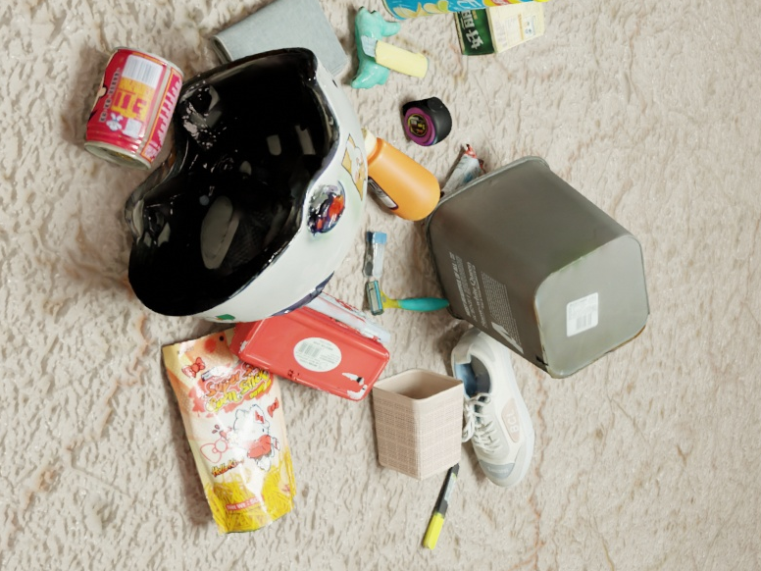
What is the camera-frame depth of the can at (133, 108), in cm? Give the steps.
Edge pixels: (151, 54), (115, 163)
Real size parallel to the image plane ≈ 10.4 cm
Size in the image = sqrt((151 - 115)^2 + (163 - 54)^2) = 115 px
Focal length ≈ 900 px
Depth = focal length * real size / size in the image = 900 * 10.4 / 115 = 81.4 cm
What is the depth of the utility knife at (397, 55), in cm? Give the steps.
Edge pixels: (362, 46), (427, 67)
Real size parallel to the image plane ≈ 8.0 cm
Size in the image = sqrt((427 - 362)^2 + (67 - 46)^2) = 68 px
Depth = focal length * real size / size in the image = 900 * 8.0 / 68 = 105.9 cm
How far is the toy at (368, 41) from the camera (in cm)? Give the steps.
Edge pixels: (377, 12), (360, 88)
Real size parallel to the image plane ≈ 9.1 cm
Size in the image = sqrt((377 - 360)^2 + (88 - 12)^2) = 78 px
Depth = focal length * real size / size in the image = 900 * 9.1 / 78 = 105.0 cm
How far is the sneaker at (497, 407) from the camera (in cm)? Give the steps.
Edge pixels: (467, 330), (515, 485)
Real size parallel to the image plane ≈ 22.0 cm
Size in the image = sqrt((515 - 467)^2 + (485 - 330)^2) = 162 px
Depth = focal length * real size / size in the image = 900 * 22.0 / 162 = 122.2 cm
